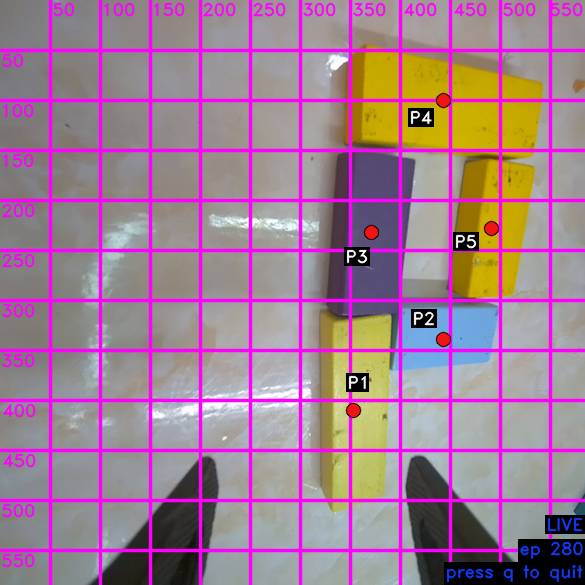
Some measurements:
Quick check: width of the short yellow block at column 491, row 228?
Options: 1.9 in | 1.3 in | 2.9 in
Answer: 1.3 in
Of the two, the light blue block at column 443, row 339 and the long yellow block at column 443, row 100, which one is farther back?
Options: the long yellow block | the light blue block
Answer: the light blue block
